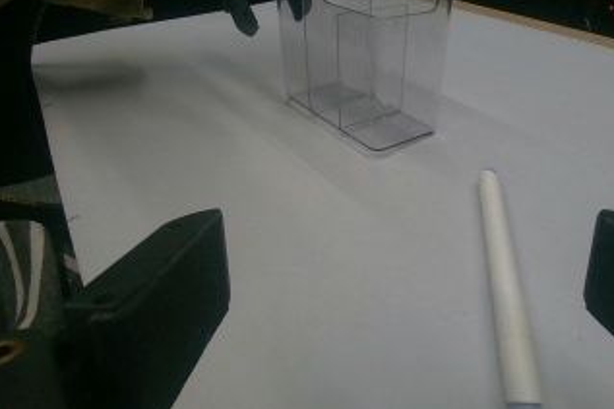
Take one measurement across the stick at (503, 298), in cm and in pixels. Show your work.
True size: about 1.3 cm
Opposite edges: (490, 300), (522, 296)
Apparent size = sqrt((522 - 490)^2 + (300 - 296)^2) = 32 px
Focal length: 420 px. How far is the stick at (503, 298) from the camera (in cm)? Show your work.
Depth = focal length * true size / apparent size = 420 * 1.3 / 32 = 17.1 cm
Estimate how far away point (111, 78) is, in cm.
41.1
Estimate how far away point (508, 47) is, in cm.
45.7
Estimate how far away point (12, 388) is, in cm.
4.6
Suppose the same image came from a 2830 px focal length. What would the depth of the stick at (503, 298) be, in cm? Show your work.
Depth = focal length * true size / apparent size = 2830 * 1.3 / 32 = 115.0 cm
